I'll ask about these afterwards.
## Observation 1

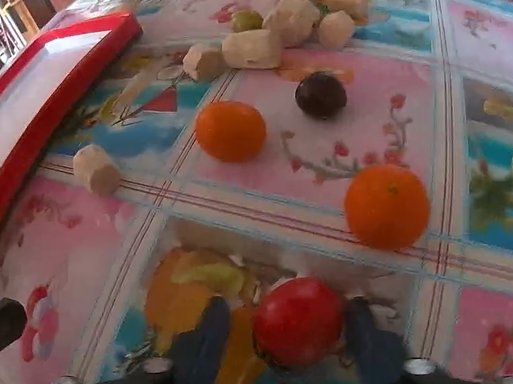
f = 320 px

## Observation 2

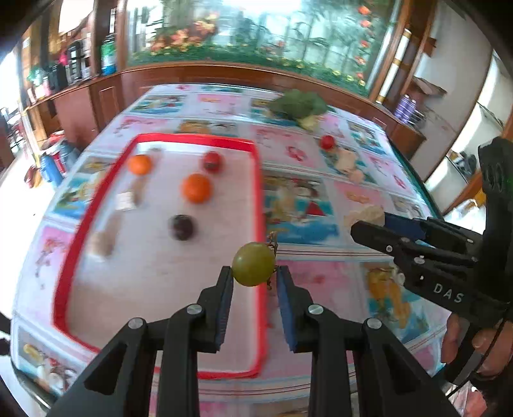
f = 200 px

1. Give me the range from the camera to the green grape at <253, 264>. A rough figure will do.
4 inches
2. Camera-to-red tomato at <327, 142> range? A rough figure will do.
14 inches
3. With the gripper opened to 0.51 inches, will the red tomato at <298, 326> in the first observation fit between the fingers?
nope
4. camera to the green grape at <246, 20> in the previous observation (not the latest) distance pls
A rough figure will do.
8 inches
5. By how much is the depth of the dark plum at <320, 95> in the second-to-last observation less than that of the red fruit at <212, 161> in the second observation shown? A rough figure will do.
3 inches
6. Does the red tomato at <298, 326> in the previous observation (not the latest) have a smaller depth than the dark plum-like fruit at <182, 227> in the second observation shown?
yep
